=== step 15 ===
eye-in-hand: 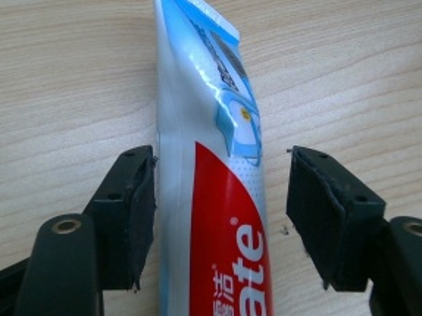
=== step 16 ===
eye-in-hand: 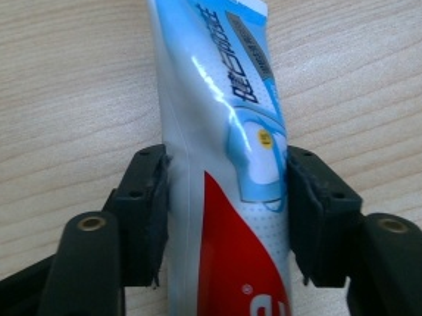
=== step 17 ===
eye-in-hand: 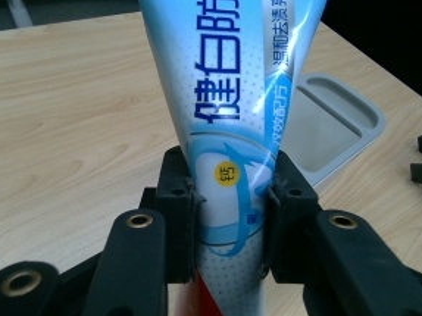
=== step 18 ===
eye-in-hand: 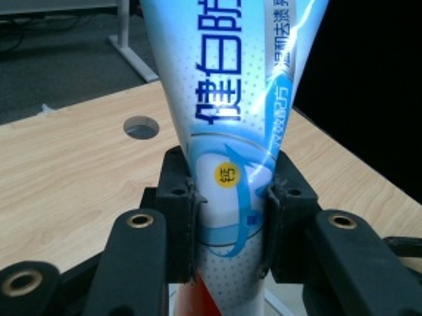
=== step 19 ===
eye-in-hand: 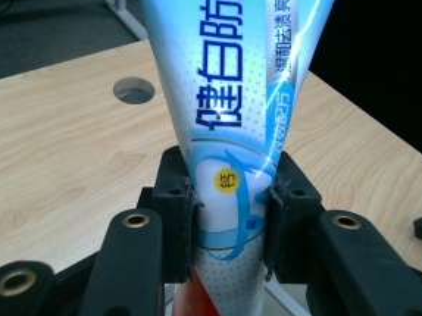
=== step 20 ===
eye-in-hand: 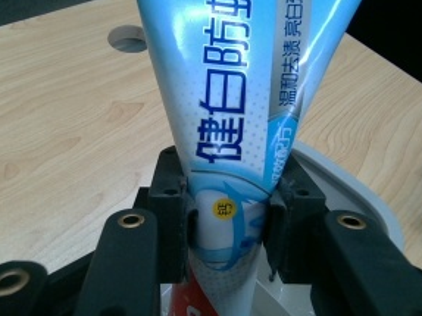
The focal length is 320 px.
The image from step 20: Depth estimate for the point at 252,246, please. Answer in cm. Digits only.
8.9
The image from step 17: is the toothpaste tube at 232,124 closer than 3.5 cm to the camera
no
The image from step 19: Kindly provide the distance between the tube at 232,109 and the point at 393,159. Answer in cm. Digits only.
37.8
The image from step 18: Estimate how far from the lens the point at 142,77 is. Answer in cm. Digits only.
163.5
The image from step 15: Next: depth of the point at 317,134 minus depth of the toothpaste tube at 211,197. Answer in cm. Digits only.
5.1
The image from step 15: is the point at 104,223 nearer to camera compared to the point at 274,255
yes
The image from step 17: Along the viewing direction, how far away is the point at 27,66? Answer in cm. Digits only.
36.2
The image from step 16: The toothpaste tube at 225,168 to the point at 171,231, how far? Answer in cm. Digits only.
2.3
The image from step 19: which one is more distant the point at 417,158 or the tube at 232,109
point at 417,158
